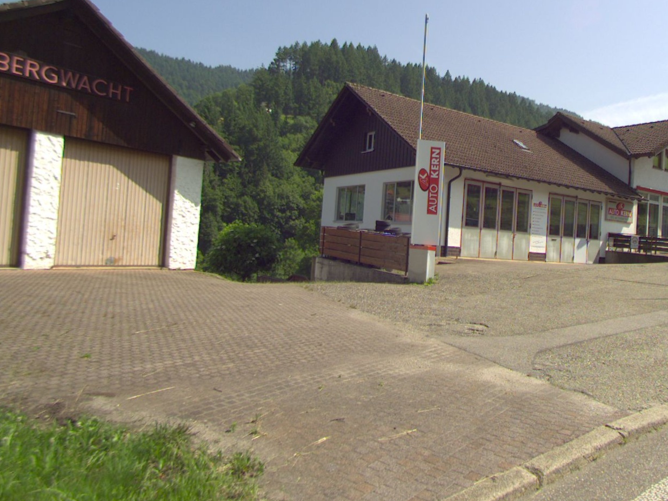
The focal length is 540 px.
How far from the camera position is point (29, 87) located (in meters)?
11.9

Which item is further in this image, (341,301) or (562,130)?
(562,130)

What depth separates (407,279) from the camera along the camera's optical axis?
1348cm

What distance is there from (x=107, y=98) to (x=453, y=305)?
9354mm

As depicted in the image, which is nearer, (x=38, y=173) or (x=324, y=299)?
(x=324, y=299)

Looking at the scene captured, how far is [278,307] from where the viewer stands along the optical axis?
8574 millimetres

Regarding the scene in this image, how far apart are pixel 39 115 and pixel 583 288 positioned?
12.5 m

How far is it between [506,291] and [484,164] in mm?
10557

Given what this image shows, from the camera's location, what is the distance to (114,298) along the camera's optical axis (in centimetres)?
880

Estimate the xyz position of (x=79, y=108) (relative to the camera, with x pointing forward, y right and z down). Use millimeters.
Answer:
(12643, -5647, -3085)

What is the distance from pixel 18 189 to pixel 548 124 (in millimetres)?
27371

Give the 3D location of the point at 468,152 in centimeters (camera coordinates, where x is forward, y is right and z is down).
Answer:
(2145, 554, -387)

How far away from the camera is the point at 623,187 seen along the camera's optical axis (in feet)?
86.6

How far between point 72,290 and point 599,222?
23.8m

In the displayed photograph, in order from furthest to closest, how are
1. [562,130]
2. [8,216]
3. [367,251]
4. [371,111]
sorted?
[562,130], [371,111], [367,251], [8,216]

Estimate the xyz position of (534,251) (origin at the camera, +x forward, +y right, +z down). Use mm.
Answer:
(22973, 8906, 73)

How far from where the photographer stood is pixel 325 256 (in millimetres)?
18095

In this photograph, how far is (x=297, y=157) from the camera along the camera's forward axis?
2889cm

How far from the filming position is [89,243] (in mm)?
13305

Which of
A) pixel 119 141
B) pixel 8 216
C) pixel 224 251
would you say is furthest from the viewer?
pixel 224 251

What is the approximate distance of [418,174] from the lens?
12994 millimetres

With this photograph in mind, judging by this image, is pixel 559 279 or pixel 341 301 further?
pixel 559 279

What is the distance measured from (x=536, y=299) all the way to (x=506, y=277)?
13.1 ft
